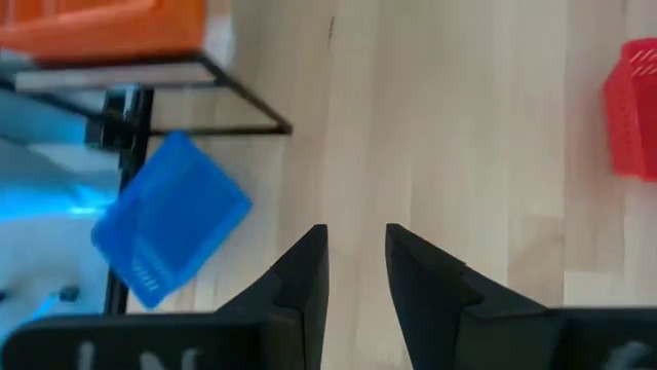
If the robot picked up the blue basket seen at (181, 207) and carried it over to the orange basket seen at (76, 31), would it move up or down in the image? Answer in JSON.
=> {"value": "up"}
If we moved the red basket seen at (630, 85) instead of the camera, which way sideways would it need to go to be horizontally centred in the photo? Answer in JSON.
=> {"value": "left"}
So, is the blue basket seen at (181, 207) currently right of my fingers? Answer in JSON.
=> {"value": false}
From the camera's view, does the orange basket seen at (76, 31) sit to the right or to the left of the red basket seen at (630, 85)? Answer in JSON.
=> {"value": "left"}
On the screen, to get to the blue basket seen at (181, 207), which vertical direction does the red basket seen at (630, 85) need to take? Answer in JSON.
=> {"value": "down"}
